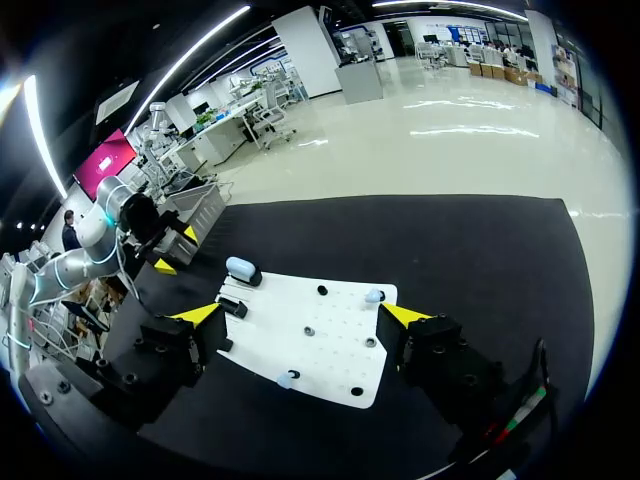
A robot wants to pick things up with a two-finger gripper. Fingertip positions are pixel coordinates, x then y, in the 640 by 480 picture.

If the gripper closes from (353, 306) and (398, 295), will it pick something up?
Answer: Yes

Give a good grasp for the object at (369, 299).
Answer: [[360, 301], [391, 301]]

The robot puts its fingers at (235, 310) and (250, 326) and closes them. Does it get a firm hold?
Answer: Yes

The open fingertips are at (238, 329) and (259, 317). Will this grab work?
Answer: No

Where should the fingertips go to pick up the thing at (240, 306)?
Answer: [[242, 323], [250, 303]]

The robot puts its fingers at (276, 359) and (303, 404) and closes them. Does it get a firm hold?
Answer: Yes

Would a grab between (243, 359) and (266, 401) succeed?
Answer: No

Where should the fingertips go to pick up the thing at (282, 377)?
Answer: [[270, 378], [311, 384]]

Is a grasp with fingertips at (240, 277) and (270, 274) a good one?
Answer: No

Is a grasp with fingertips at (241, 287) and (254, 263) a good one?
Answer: Yes

